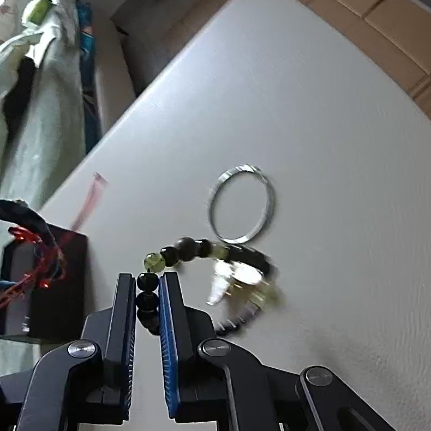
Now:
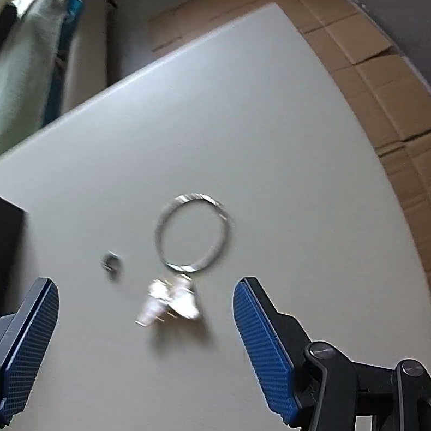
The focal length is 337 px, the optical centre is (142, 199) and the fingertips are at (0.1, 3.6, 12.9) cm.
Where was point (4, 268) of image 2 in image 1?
[77, 297]
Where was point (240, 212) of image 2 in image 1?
[278, 172]
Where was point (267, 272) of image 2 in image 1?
[317, 223]
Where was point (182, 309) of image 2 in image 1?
[246, 277]
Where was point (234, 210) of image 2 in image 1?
[272, 171]
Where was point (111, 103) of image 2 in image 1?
[139, 114]
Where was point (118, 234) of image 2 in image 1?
[173, 228]
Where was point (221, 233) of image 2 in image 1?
[268, 196]
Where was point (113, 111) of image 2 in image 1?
[143, 120]
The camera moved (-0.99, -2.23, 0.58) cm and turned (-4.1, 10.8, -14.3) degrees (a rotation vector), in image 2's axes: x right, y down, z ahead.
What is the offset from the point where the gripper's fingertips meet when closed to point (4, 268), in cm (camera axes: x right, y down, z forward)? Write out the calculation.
Match in image 1: (77, 297)
Lens distortion: too large to triangulate
Estimated depth ≈ 29.0 cm
Right of the camera ≈ -12.9 cm
Down from the camera ≈ 6.4 cm
Offset = (right, down, depth) − fingertips = (-12.9, 6.4, 29.0) − (0.1, 3.6, 12.9) = (-13.0, 2.8, 16.1) cm
Between the fingers? no
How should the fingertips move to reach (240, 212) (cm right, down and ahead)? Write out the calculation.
Match in image 1: (278, 172)
Lens distortion: small
Without the rotation = (278, 172) rotated by (4.1, -10.8, 14.3) degrees = (215, 175)
Shift in y = 175 − 212 = -37 px
Pixels from centre = 175 − 199 = -24 px
Depth = (focal length × move down − pixels from centre × move ahead) / shift = (337 × (-2.23) − (-24) × 0.58) / (-37) = (-751.51 − (-13.92)) / (-37) = -737.59 / (-37) = 19.9 cm
Right of the camera ≈ 6.0 cm
Down from the camera ≈ 0.8 cm
Offset = (right, down, depth) − fingertips = (6.0, 0.8, 19.9) − (0.1, 3.6, 12.9) = (5.9, -2.8, 7.0) cm
Between the fingers? no
